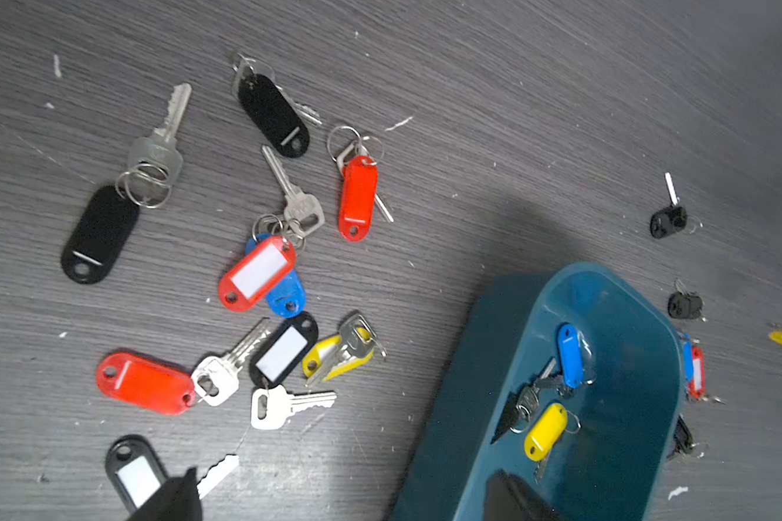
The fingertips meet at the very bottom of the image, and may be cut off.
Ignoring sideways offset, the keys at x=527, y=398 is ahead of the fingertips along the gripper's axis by 17.1 centimetres.
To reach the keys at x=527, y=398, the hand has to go right.
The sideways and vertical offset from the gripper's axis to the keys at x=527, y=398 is 15.1 centimetres to the right and 12.6 centimetres down.
